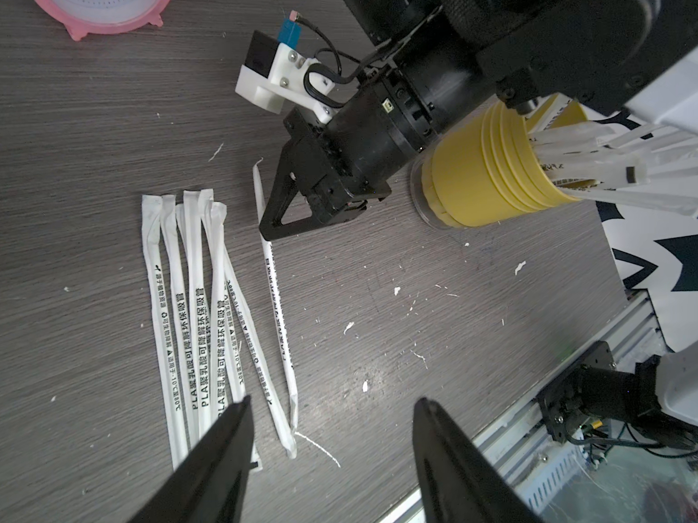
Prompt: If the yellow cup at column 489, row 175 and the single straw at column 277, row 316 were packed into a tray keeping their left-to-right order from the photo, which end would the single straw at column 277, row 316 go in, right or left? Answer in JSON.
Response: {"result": "left"}

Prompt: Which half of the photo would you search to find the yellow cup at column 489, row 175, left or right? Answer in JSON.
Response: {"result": "right"}

